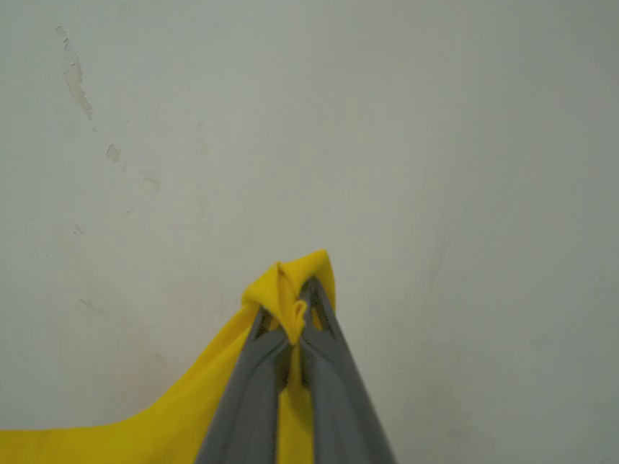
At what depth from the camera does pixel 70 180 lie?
1.400ft

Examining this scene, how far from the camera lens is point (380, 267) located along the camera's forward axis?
39.8 cm

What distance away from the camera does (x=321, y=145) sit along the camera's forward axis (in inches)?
15.04

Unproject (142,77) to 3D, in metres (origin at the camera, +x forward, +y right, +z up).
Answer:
(0.393, -0.188, 0.174)

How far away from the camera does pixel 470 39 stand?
0.316m

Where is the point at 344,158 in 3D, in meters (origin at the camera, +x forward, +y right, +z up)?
(0.381, 0.038, 0.078)

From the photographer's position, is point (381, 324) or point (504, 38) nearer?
point (504, 38)

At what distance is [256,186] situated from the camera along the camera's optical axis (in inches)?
15.69

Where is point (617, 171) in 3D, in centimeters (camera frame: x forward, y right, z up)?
(28.8, 25.0, 5.0)

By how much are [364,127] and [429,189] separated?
0.309ft

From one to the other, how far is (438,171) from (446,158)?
1.5cm

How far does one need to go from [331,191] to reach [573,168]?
22.0 centimetres

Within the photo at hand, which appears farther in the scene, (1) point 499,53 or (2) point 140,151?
(2) point 140,151

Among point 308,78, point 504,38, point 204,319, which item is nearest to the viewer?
point 504,38

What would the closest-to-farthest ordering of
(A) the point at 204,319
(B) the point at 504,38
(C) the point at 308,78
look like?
(B) the point at 504,38 < (C) the point at 308,78 < (A) the point at 204,319

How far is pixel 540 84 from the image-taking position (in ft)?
0.974

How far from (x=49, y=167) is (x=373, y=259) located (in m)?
0.412

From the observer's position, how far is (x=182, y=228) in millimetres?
419

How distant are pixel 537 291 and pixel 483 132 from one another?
17.7 centimetres

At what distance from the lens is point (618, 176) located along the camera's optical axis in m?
0.288

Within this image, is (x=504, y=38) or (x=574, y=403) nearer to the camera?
(x=504, y=38)

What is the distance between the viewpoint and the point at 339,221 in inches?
15.55

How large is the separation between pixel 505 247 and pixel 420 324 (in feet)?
0.404
